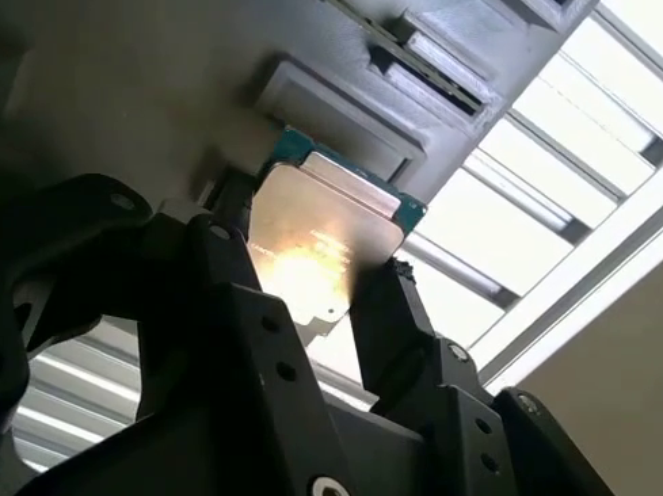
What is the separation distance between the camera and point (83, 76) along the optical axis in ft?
0.562

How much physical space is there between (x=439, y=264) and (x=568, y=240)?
53 millimetres

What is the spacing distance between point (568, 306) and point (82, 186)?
0.700 feet

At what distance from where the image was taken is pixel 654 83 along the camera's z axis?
0.640 ft

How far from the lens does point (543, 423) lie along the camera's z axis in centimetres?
10.8

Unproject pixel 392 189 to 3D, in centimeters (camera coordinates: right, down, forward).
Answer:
(1.6, -1.5, 14.1)

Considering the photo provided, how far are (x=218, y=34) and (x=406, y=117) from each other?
67 mm

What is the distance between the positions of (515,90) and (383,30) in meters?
0.050

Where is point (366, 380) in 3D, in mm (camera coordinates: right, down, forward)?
(9, 33, 134)

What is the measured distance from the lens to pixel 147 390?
0.093 metres

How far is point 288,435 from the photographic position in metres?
0.066

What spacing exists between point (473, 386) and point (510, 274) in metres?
0.131

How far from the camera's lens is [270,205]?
13.7 cm

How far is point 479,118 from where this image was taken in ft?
0.541

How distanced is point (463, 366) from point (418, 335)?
0.013 m

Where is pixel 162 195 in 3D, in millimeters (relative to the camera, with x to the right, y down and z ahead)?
(-63, -19, 195)

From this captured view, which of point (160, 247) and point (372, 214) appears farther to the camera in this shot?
point (372, 214)

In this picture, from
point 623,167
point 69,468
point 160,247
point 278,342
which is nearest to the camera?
point 69,468

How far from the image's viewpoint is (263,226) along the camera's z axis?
140 millimetres

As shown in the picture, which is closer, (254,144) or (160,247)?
(160,247)

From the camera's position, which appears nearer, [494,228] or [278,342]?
[278,342]

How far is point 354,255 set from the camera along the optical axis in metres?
0.147

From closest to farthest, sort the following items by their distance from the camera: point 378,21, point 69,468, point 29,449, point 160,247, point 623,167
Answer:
point 69,468
point 160,247
point 378,21
point 623,167
point 29,449
